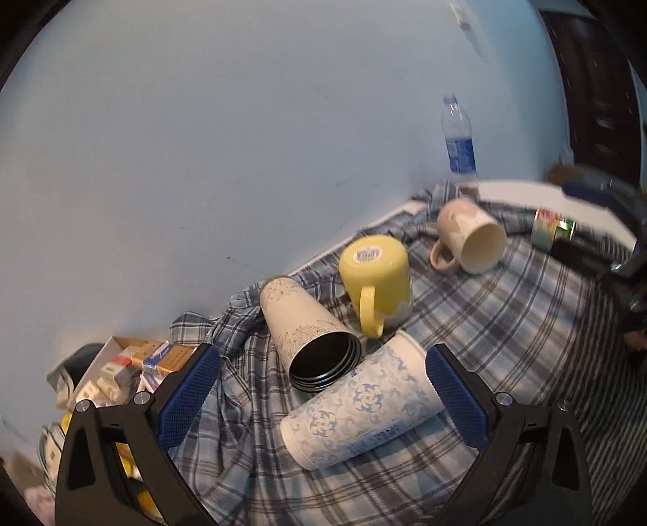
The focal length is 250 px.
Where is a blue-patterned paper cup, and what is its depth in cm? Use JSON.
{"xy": [387, 395], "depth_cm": 16.4}
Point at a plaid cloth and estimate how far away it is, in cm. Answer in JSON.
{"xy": [522, 324], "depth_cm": 22.4}
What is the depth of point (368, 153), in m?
0.463
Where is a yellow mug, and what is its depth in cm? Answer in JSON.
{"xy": [374, 265], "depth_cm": 26.7}
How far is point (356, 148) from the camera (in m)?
0.446
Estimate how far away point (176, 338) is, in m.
0.349
